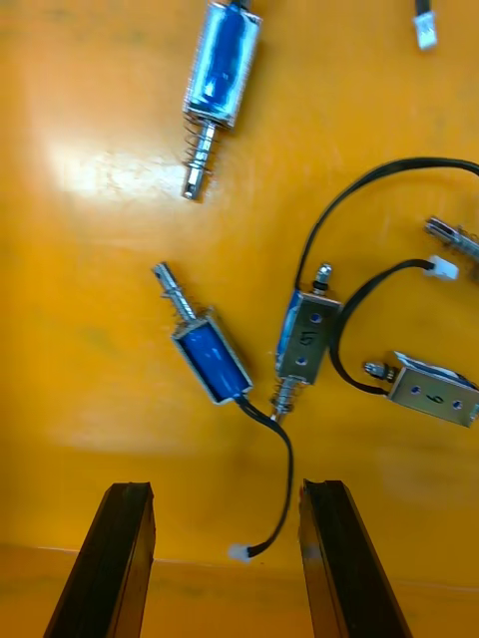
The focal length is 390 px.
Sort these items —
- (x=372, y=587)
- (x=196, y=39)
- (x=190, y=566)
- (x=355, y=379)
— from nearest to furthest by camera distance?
1. (x=372, y=587)
2. (x=196, y=39)
3. (x=355, y=379)
4. (x=190, y=566)

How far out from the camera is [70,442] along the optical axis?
156 mm

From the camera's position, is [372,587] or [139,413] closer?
[372,587]

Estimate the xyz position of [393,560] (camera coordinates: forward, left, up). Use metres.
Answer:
(0.160, -0.067, -0.104)

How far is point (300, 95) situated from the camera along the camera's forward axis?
12.2 cm

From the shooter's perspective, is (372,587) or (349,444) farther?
(349,444)

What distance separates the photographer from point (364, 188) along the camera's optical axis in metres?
0.127

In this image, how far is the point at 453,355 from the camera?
139 mm

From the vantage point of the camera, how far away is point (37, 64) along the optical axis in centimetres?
12.4

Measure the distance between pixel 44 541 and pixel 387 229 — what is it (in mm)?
188

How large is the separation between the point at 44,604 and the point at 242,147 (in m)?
0.183

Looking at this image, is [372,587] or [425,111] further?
[425,111]

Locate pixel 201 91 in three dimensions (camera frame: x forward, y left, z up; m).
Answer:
(0.111, 0.008, 0.062)

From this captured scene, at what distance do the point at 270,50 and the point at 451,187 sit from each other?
72 millimetres

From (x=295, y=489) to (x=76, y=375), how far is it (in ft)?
0.318

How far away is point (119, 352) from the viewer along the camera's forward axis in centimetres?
14.6

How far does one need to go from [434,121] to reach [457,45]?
22 mm

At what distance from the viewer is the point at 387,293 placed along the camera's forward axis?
0.135 metres

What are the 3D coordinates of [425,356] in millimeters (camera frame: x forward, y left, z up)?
(139, -70, -17)

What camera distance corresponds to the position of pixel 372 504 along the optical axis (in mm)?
155

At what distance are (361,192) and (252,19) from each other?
2.34 inches

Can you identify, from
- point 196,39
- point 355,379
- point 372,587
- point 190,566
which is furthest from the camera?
point 190,566

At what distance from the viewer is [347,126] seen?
4.86 inches
